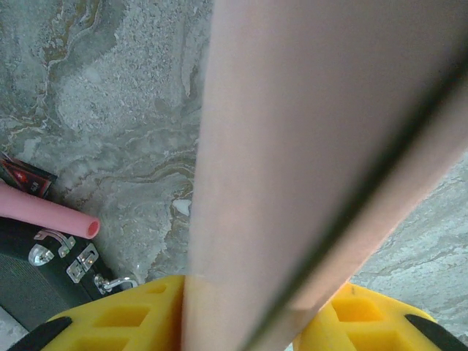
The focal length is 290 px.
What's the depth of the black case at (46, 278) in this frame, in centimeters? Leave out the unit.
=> 30.0
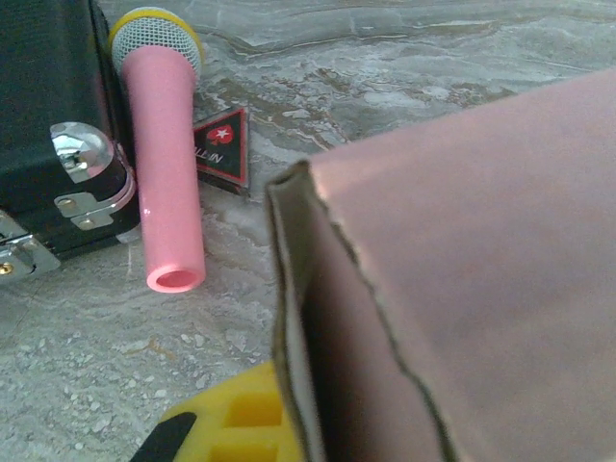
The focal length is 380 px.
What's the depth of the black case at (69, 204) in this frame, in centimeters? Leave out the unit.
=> 14.1
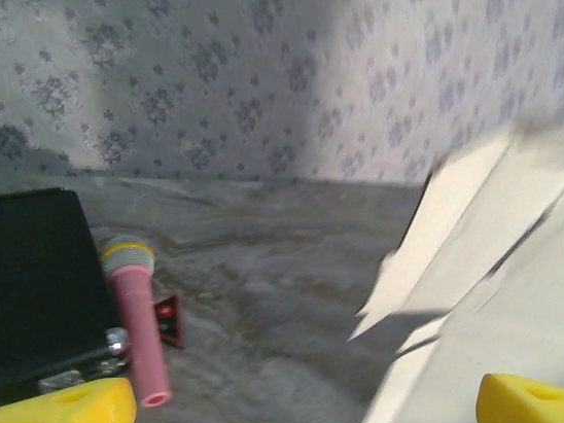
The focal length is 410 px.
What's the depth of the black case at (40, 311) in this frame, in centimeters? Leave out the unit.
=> 30.9
